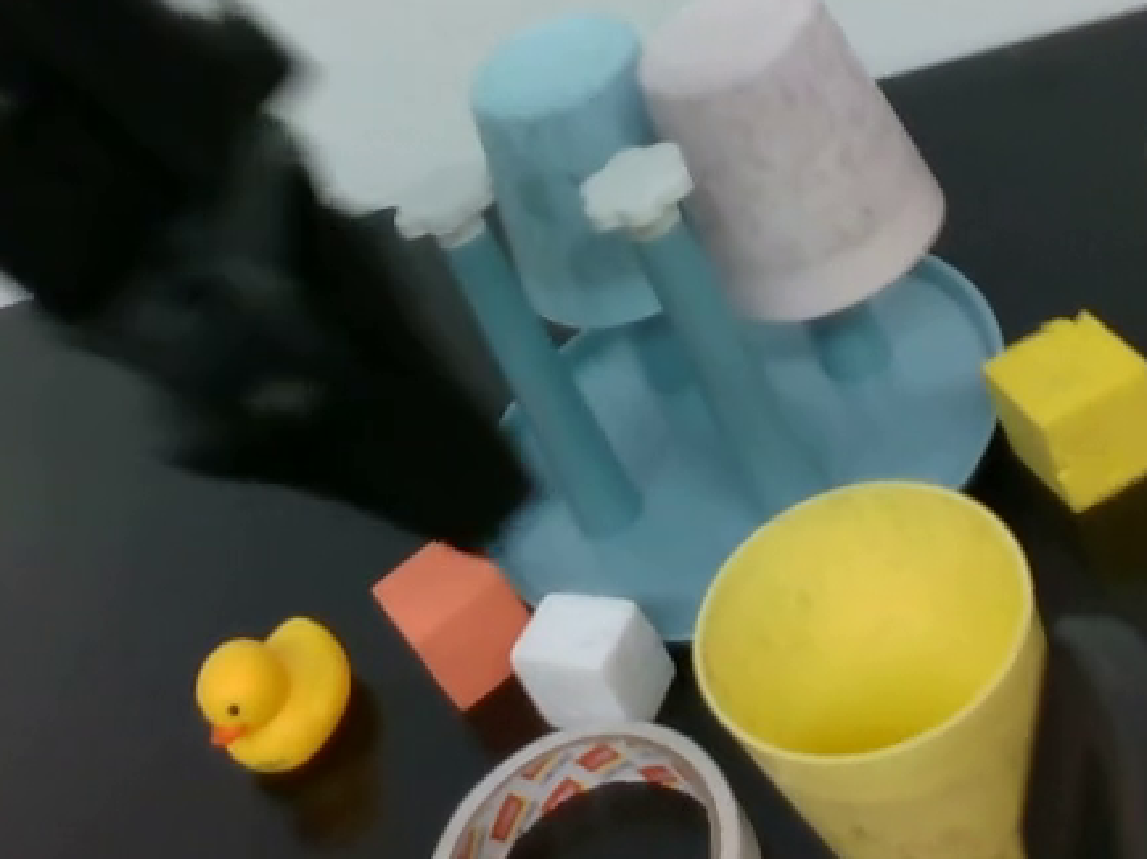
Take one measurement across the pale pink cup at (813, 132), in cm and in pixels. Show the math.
Actual size ~ 5.9 cm
Edge pixels: (692, 195), (884, 96)
Apparent size = sqrt((884 - 692)**2 + (195 - 96)**2) = 216 px
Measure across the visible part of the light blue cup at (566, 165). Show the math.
Actual size ~ 9.0 cm
Edge pixels: (547, 22), (589, 328)
Apparent size = sqrt((589 - 547)**2 + (328 - 22)**2) = 309 px
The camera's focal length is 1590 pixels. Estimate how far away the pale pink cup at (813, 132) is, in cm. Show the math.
Depth = focal length * actual size / apparent size = 1590 * 5.9 / 216 = 43.4 cm
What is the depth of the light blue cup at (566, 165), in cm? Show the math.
Depth = focal length * actual size / apparent size = 1590 * 9.0 / 309 = 46.3 cm
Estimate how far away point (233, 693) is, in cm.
45.0
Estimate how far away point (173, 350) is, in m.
0.253
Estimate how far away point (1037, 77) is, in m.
0.565
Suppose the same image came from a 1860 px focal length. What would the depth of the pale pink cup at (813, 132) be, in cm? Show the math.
Depth = focal length * actual size / apparent size = 1860 * 5.9 / 216 = 50.8 cm
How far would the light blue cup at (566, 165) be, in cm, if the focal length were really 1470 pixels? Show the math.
Depth = focal length * actual size / apparent size = 1470 * 9.0 / 309 = 42.8 cm
